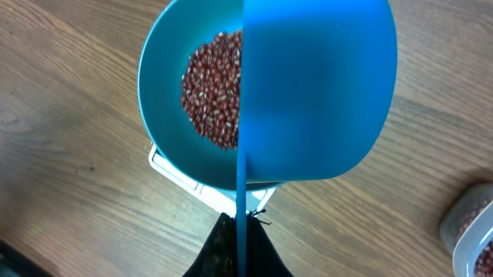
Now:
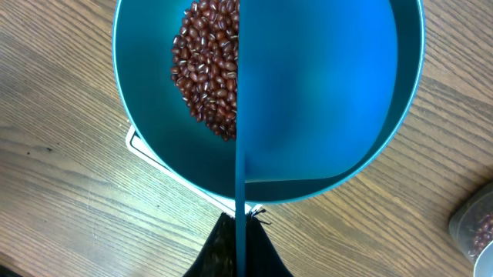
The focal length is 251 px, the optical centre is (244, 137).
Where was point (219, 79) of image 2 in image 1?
[214, 102]
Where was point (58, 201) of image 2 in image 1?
[96, 213]
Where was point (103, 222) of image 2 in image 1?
[129, 232]
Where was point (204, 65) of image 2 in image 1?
[203, 92]
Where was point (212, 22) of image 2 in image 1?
[209, 63]
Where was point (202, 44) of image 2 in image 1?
[201, 77]
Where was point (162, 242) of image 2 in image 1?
[178, 250]
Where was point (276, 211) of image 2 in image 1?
[274, 219]
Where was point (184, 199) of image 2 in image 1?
[196, 209]
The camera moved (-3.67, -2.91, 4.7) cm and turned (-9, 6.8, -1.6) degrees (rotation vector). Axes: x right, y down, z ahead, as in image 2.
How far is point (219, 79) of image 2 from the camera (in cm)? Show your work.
In image 1: (214, 102)
Lens distortion: small
With the camera's turn undone = (214, 102) rotated by (9, -6.8, 1.6) degrees = (183, 58)
Shift in x = 183 - 219 = -36 px
Pixels from centre = 183 - 244 = -61 px
Depth = (focal length · move right - pixels from centre · move ahead) / shift = (251 · (-3.67) - (-61) · 4.7) / (-36) = (-921.17 - (-286.7)) / (-36) = -634.47 / (-36) = 17.6 cm
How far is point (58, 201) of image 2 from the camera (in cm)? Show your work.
In image 1: (96, 213)
Lens distortion: small
With the camera's turn undone = (96, 213) rotated by (9, -6.8, 1.6) degrees = (57, 171)
Shift in y = 171 - 201 = -30 px
Pixels from centre = 171 - 137 = 34 px
Depth = (focal length · move down - pixels from centre · move ahead) / shift = (251 · (-2.91) - 34 · 4.7) / (-30) = (-730.41 - 159.8) / (-30) = -890.21 / (-30) = 29.7 cm
